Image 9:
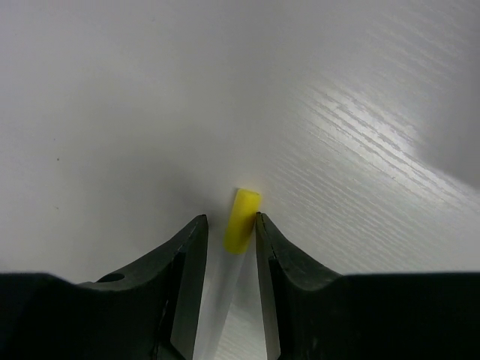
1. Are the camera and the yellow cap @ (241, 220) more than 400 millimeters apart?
no
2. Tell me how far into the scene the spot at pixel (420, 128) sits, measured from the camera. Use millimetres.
141
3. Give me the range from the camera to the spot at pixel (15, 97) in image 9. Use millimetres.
146
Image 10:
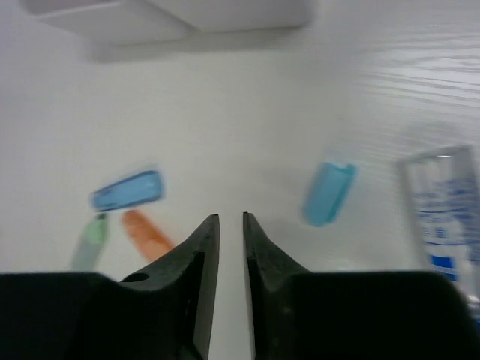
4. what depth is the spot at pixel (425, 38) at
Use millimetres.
169
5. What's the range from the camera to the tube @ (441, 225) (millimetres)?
176
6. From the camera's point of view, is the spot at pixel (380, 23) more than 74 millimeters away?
yes
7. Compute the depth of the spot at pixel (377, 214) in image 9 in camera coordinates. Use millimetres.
147
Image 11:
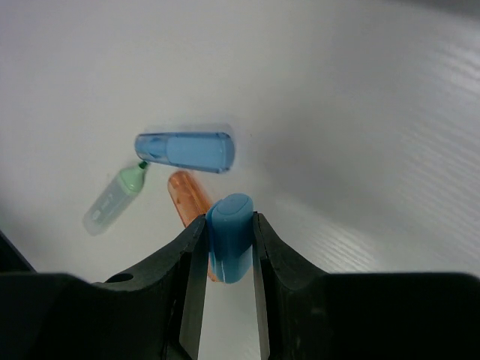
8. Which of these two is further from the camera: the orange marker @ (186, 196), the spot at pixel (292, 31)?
orange marker @ (186, 196)
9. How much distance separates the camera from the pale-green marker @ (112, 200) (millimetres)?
254
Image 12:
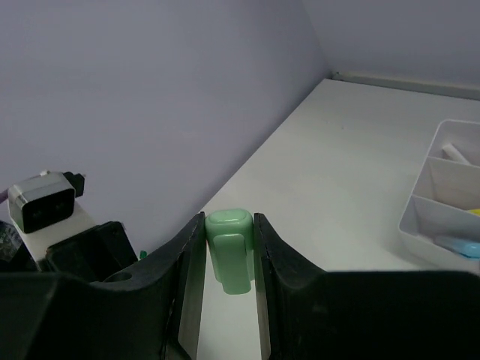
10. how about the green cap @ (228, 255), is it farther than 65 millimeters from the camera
yes
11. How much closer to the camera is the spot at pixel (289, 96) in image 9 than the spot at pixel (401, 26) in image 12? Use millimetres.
424
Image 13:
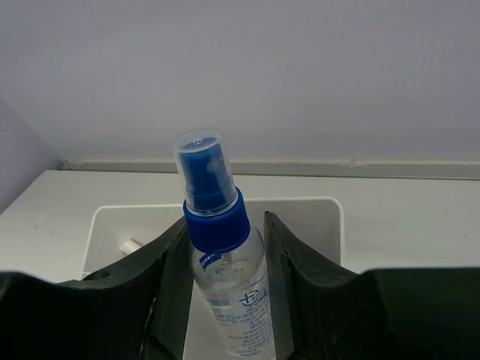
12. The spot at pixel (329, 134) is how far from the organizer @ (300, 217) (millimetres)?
207
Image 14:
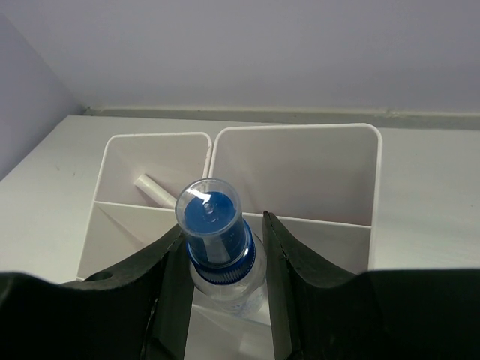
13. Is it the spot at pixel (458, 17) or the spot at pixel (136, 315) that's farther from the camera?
spot at pixel (458, 17)
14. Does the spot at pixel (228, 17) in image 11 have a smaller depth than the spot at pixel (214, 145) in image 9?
no
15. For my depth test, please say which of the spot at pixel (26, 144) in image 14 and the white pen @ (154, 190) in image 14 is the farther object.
spot at pixel (26, 144) in image 14
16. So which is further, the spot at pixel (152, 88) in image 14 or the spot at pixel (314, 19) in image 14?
spot at pixel (152, 88) in image 14
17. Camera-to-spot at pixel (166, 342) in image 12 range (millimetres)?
68
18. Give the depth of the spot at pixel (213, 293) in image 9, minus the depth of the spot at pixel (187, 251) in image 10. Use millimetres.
60
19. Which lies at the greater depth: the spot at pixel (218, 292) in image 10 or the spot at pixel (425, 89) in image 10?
spot at pixel (218, 292) in image 10
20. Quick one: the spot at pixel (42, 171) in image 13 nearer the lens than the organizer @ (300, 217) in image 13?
no
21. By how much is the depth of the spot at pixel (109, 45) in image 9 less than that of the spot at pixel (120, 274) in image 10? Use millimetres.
158
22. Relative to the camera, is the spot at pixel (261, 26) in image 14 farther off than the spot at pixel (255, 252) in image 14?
yes
